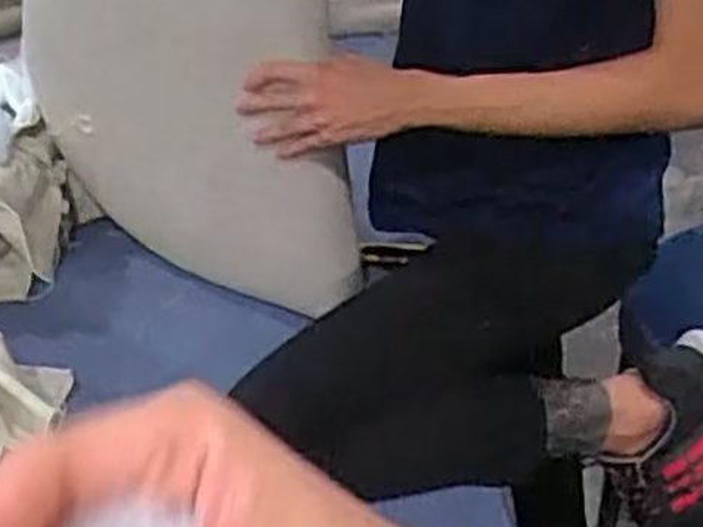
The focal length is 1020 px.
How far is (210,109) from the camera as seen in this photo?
1.015 meters

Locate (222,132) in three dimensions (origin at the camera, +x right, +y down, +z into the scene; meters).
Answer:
(-0.131, -0.133, 1.024)

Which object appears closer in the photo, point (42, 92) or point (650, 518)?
point (650, 518)

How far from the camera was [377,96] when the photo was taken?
91.2 cm

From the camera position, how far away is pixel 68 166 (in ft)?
4.300

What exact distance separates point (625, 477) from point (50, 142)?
0.782 metres

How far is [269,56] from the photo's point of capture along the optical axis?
96.6 cm

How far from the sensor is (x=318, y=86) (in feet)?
3.041

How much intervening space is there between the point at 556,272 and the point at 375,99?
244mm

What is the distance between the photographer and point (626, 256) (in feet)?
3.320

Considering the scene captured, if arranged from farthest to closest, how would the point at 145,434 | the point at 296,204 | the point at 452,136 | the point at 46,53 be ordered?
the point at 46,53
the point at 296,204
the point at 452,136
the point at 145,434

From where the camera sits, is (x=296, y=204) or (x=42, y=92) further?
(x=42, y=92)

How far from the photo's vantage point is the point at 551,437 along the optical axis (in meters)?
0.996

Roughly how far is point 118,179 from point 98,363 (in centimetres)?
25.3

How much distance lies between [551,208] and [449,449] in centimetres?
24.0

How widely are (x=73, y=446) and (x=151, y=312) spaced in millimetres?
949

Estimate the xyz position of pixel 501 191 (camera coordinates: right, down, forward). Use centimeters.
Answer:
(14.3, -7.0, 101.7)

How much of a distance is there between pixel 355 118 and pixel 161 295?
1.227 ft

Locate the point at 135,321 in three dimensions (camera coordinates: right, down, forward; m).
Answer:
(-0.248, 0.066, 1.154)

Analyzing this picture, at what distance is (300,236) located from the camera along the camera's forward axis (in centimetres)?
107.4

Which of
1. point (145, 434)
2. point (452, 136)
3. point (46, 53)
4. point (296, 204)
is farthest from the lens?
point (46, 53)

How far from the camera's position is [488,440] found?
0.975 metres

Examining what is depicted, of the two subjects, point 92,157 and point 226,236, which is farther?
point 92,157
